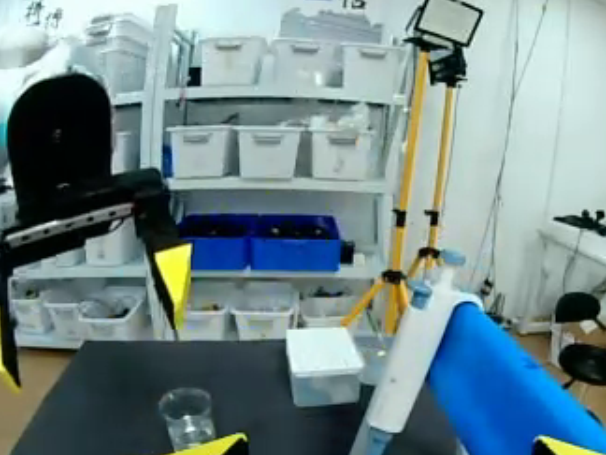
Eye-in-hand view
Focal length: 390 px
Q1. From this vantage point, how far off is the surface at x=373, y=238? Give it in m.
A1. 2.41

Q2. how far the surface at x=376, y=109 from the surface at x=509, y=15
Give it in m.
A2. 1.21

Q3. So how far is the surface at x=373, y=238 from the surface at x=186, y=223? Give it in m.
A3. 1.13

